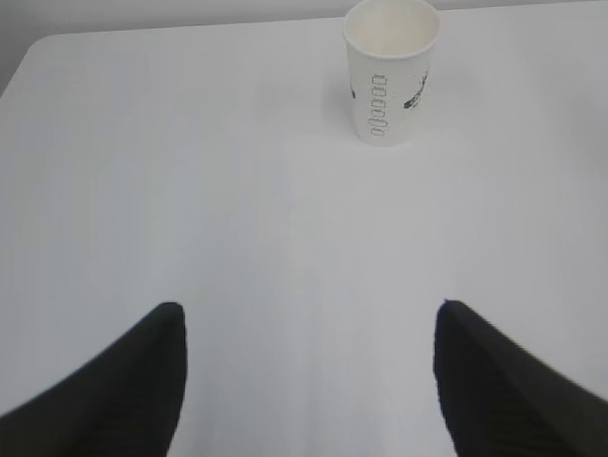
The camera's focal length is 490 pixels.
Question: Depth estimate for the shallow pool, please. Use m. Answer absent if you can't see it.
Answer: absent

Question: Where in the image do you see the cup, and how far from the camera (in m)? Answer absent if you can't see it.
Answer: (390,68), 0.392 meters

